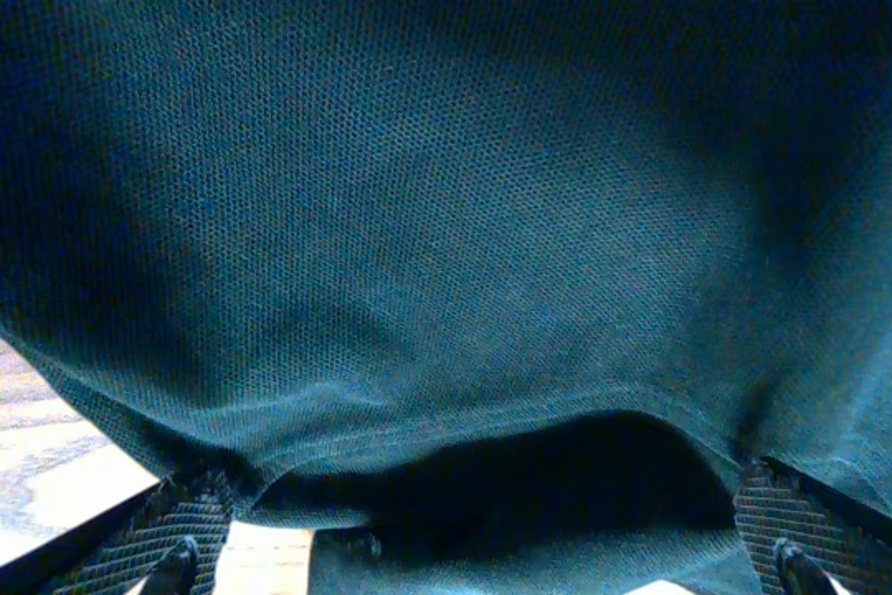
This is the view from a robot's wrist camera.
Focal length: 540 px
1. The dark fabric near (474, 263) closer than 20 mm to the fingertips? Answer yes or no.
No
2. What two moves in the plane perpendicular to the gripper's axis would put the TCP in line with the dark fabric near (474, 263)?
Left 1 mm, up 35 mm
